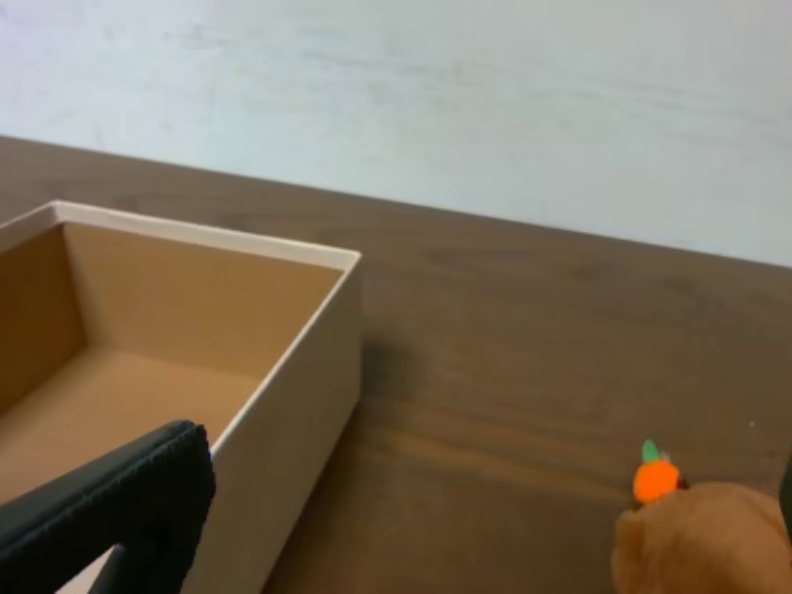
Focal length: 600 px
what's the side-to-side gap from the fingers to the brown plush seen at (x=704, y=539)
78 millimeters to the right
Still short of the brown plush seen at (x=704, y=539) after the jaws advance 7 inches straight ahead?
no
